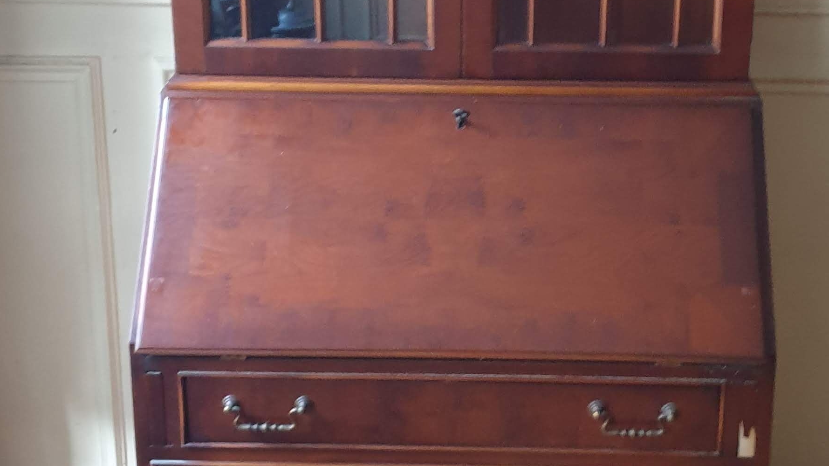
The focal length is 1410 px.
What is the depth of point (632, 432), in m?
1.72
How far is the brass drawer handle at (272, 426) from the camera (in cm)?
173.6
